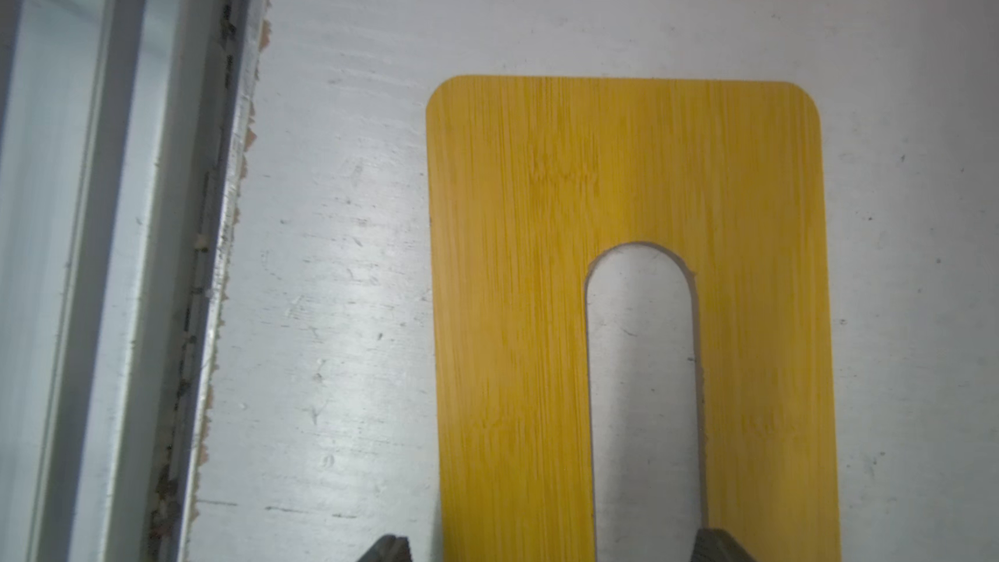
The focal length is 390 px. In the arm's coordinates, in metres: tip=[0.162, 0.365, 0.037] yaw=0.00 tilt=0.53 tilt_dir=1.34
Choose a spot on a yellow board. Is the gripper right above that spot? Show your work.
Yellow board: pixel (574, 167)
Spot straight below the gripper: (515, 508)
Gap right in the picture ≈ 0.017 m
Gap up in the picture ≈ 0.096 m
Picture right, in the arm's axes = (cos(yaw), sin(yaw)) = (cos(0.00), sin(0.00)) = (1.000, 0.000)
Picture up, in the arm's axes = (-sin(yaw), cos(yaw)) = (0.000, 1.000)
Move = gap right × picture right + gap up × picture up = 0.017 × (1.000, 0.000) + 0.096 × (0.000, 1.000) = (0.017, 0.096) m
New position = tip + move = (0.162, 0.365) + (0.017, 0.096) = (0.179, 0.461) m
Length of the move = √(0.017² + 0.096²) = 0.097 m
Lined up (within 0.02 m)? 0.097 ≥ 0.02, so no
